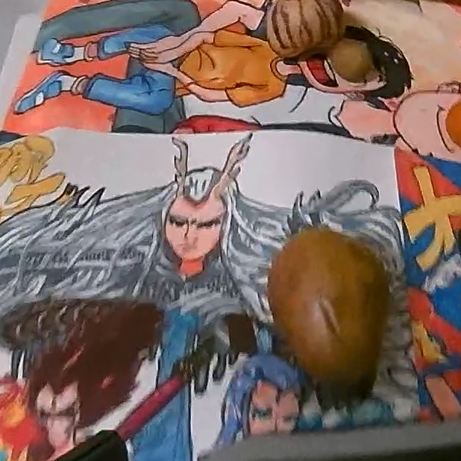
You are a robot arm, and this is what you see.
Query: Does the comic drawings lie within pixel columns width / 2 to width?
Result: no
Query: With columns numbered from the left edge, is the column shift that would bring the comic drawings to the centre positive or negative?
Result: positive
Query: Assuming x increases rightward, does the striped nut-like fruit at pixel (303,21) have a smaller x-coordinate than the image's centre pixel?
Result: no
